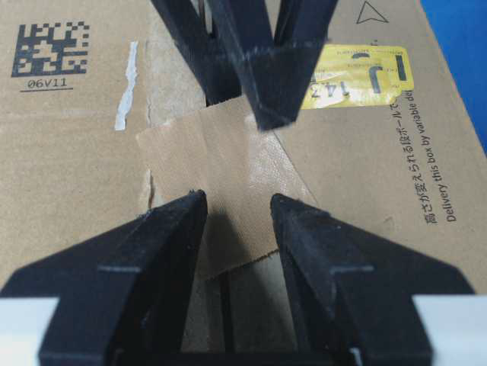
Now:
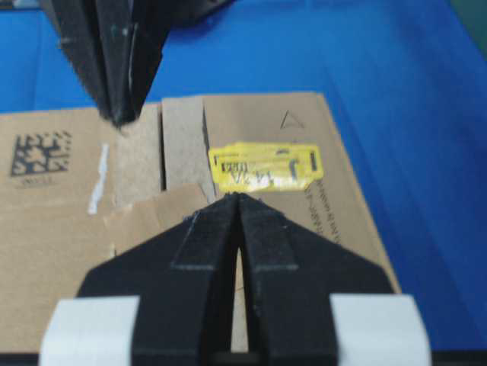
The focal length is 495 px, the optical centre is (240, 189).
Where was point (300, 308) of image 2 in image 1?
on the gripper
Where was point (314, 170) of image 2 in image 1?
[402, 79]
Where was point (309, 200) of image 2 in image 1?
[397, 118]
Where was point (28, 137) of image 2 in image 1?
[34, 26]
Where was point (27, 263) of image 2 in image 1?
[39, 191]
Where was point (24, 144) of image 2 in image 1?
[29, 35]
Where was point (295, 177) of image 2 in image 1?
[378, 88]
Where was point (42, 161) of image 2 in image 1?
[53, 58]
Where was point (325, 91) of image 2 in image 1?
out of view
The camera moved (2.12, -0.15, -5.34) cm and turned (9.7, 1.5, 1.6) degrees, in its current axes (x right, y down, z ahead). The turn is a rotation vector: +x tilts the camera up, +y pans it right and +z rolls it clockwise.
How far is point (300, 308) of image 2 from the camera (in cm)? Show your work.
Same point in image 1: it moves with the camera, so can't triangulate
Depth by eye: about 7.1 cm
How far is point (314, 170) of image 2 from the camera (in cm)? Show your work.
Same point in image 1: (402, 79)
Lens distortion: small
With the camera's turn undone = (402, 79) rotated by (-9.7, -1.5, -1.6) degrees = (382, 161)
Disparity in x = 382 - 314 = 68 px
Pixels from centre = 382 - 240 = 142 px
Depth = (focal length * move right - pixels from centre * move ahead) / disparity = (495 * 2.12 - 142 * (-5.34)) / 68 = (1049.4 - (-758.28)) / 68 = 1807.68 / 68 = 26.6 cm
